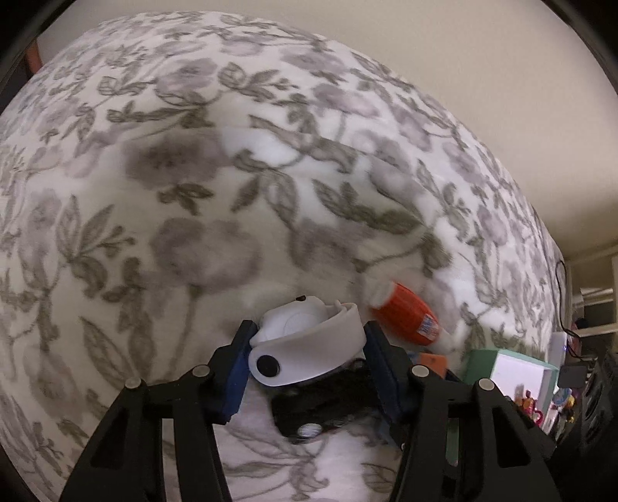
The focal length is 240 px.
Operator: Distance from camera: which is greater, the black toy car located at column 324, row 409 or the spot at column 473, row 338? Reply in plain English.
Robot: The spot at column 473, row 338, it's more distant.
Operator: How far away from the viewer does the spot at column 316, row 252 sit? Reply in plain English.
Robot: Its depth is about 5.7 in.
Operator: the depth at the spot at column 362, row 392? Reply in plain English.
Robot: It's roughly 4.4 in from the lens.
Operator: Going by depth from the camera, is the spot at column 506, row 202 the nearer one relative to the spot at column 157, row 298?
Robot: No
Operator: How far back from the lens is the spot at column 318, row 161? Reply in plain English.
Robot: It's roughly 6.1 in from the lens.
Operator: How much distance separates the camera from the spot at column 418, row 309? Reply in plain English.
Robot: Its depth is about 5.3 in.
Operator: Determine the distance from the spot at column 157, row 298 to the black toy car located at column 324, row 409. Reply in plain English.
Robot: Around 4.2 in.
